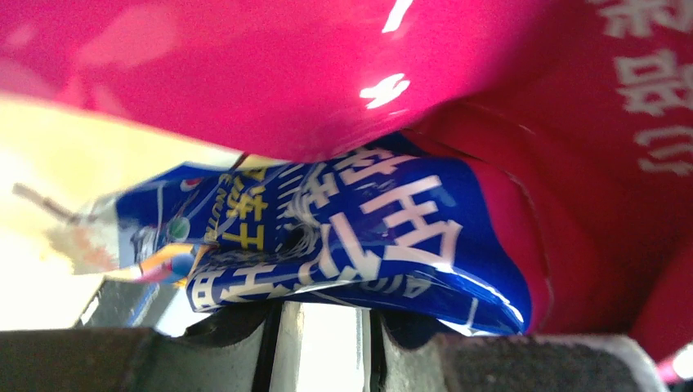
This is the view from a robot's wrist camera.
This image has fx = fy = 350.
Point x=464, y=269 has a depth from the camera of 7 cm.
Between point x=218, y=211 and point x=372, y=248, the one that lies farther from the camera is point x=218, y=211.
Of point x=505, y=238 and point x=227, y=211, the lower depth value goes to point x=505, y=238.
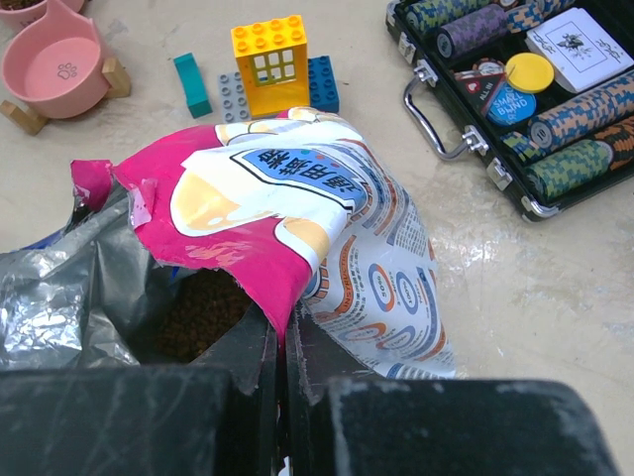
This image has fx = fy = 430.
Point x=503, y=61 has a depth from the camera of 50 cm.
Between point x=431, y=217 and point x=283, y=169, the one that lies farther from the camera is point x=431, y=217.
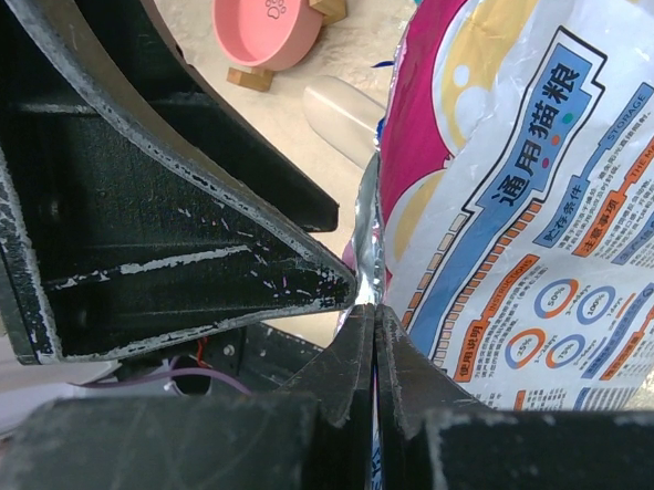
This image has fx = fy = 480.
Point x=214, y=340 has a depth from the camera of 64 cm.
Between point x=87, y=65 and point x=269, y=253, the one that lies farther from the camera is point x=269, y=253.
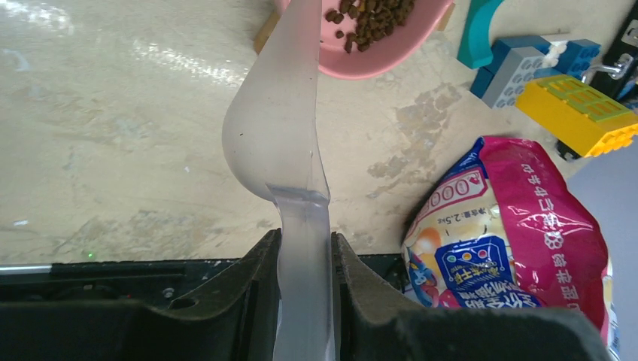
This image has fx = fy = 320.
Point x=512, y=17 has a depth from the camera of 33 cm.
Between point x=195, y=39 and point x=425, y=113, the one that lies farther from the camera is point x=425, y=113.
